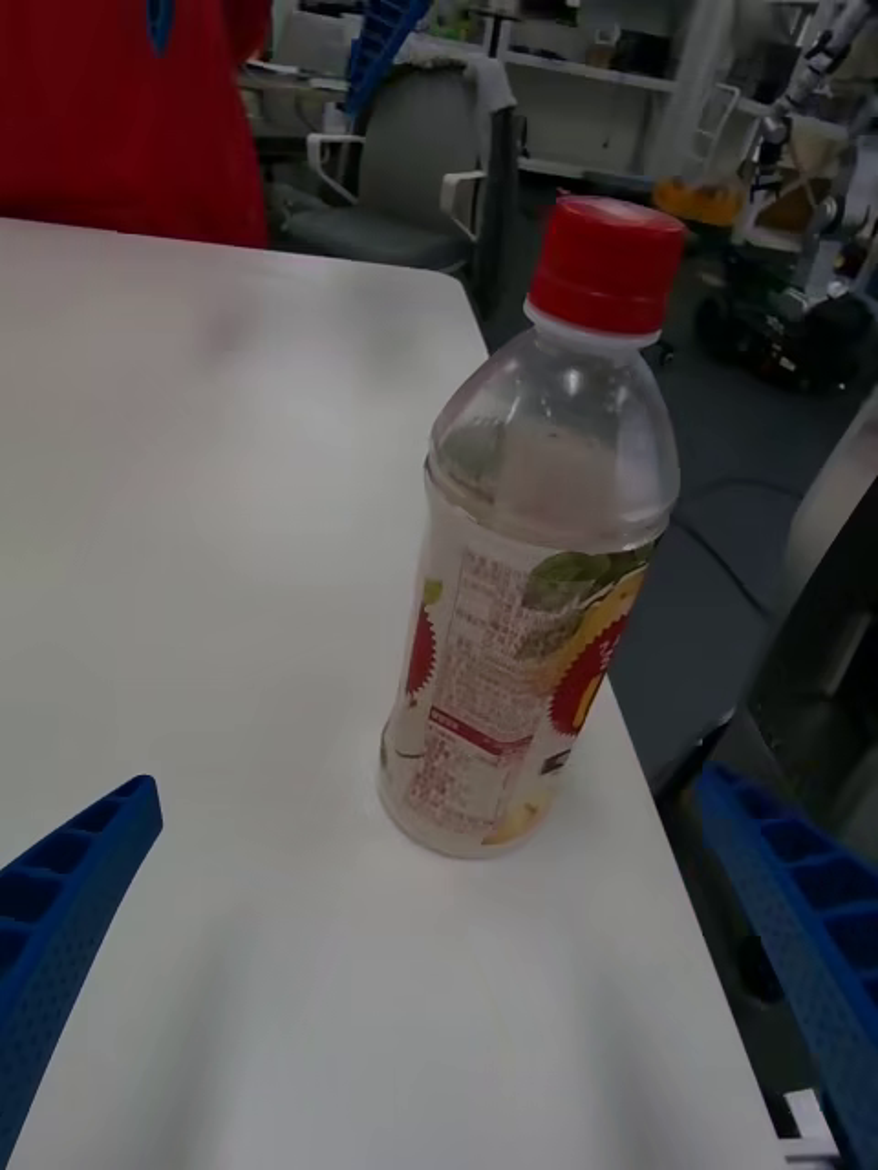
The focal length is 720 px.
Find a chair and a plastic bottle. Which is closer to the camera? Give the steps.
Chair: pixel (394, 165), depth ≈ 263.5 cm
Plastic bottle: pixel (531, 549), depth ≈ 17.6 cm
Compare the depths: 17.6 < 263.5
Answer: plastic bottle
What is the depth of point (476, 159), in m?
2.429
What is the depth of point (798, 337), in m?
2.981
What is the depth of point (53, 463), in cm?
41.3
